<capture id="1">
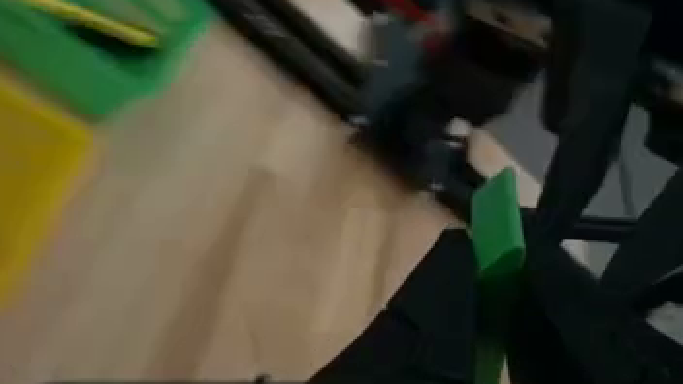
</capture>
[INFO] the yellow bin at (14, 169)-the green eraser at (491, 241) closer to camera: the green eraser
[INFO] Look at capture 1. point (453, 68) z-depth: 0.559 m
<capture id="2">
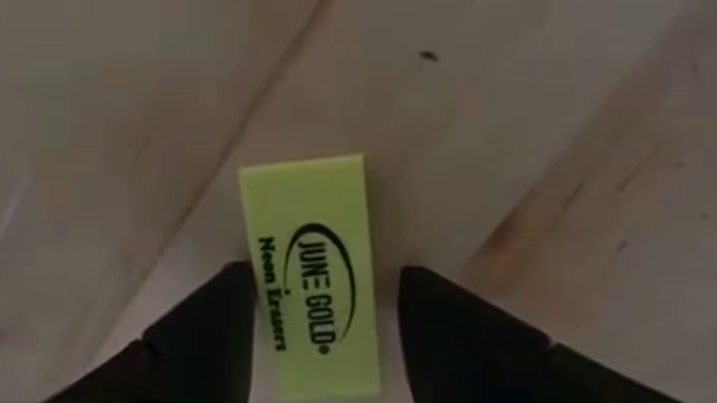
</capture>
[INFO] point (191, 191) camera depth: 0.106 m
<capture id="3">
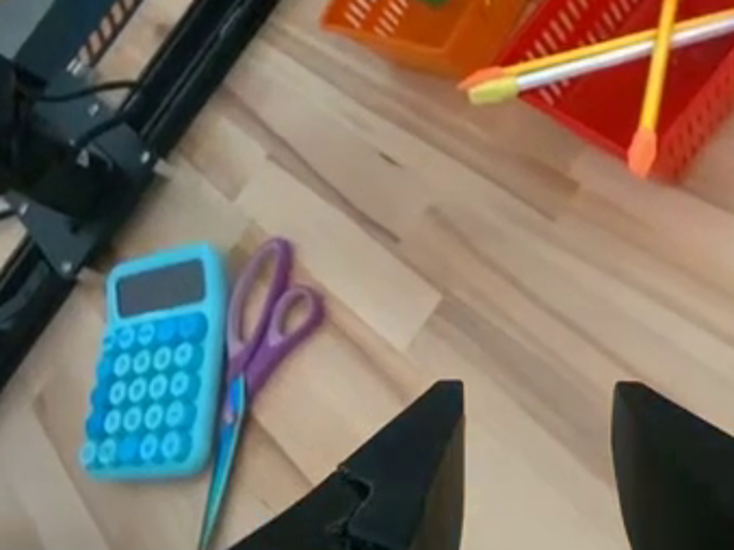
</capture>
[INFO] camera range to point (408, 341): 0.416 m
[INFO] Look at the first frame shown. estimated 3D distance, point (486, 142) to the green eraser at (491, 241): 0.720 m
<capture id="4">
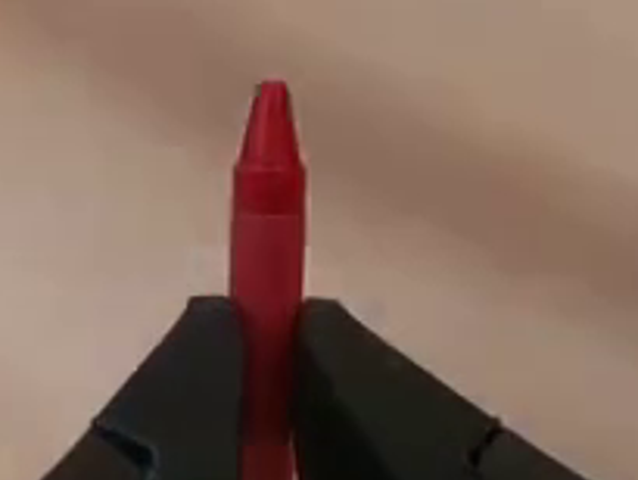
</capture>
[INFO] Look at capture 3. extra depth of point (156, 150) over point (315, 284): 0.136 m
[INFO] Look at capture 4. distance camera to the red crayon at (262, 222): 0.104 m
